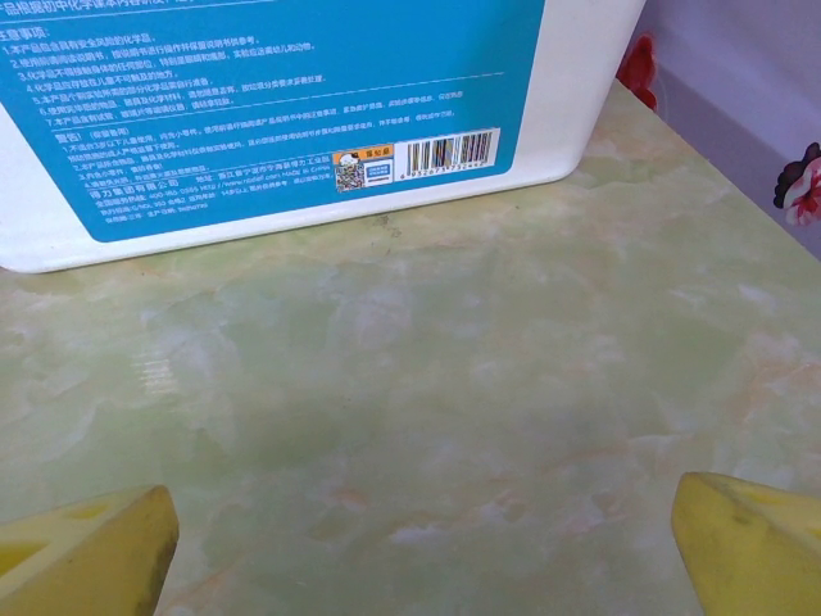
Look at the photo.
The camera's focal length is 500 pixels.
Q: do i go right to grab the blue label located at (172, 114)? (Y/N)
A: N
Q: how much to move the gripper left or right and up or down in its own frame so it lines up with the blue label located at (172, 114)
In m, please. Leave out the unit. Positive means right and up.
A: (-0.085, 0.061)
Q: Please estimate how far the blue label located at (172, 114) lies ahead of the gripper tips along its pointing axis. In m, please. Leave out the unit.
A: 0.113
